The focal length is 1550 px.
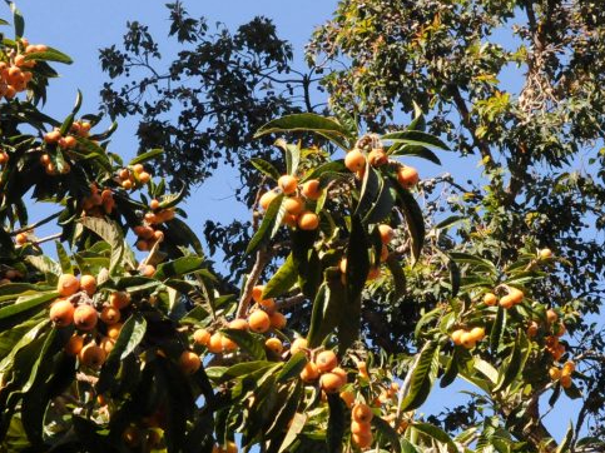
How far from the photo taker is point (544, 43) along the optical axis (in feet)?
46.5

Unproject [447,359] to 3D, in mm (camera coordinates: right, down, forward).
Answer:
(483, 444, 5212)

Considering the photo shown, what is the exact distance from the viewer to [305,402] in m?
4.25

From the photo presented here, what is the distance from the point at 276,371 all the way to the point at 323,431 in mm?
530

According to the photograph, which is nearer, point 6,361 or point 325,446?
point 6,361

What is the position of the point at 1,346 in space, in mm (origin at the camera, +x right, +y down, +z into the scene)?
(-704, 280, 3613)

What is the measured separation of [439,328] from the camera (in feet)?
17.2

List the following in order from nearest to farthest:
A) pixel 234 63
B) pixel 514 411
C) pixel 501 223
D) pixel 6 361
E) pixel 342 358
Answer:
pixel 6 361
pixel 342 358
pixel 514 411
pixel 501 223
pixel 234 63

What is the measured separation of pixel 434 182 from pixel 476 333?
832cm

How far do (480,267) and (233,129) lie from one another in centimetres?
1081

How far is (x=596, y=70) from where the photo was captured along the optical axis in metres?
14.0

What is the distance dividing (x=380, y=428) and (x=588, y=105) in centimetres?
862

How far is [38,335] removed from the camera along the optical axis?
3564 mm

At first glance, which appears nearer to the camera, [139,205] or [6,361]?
[6,361]

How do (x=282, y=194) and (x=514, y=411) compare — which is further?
(x=514, y=411)

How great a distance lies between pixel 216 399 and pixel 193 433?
0.16m

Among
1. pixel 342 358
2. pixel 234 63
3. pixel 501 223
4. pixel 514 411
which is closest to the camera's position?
pixel 342 358

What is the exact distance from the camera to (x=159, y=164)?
1555 centimetres

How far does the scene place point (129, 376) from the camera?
371cm

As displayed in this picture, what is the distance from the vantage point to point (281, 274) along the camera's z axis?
4.06 meters

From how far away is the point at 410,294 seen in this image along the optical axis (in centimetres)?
1201

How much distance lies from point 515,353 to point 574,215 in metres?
8.44

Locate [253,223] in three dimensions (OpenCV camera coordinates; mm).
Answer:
(-469, -30, 14862)
